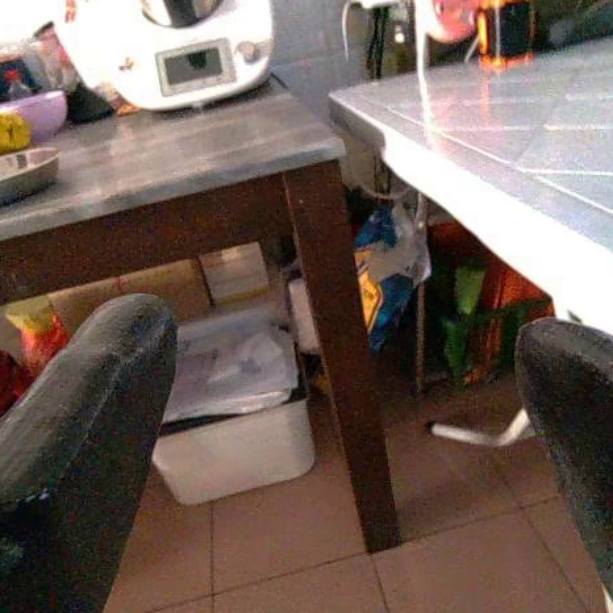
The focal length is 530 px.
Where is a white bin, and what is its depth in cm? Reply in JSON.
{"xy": [229, 455], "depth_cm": 98.8}
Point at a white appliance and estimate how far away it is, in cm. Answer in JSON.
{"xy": [166, 63], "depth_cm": 82.9}
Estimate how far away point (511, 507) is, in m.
0.92
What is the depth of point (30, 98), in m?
0.93
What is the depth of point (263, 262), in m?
1.11
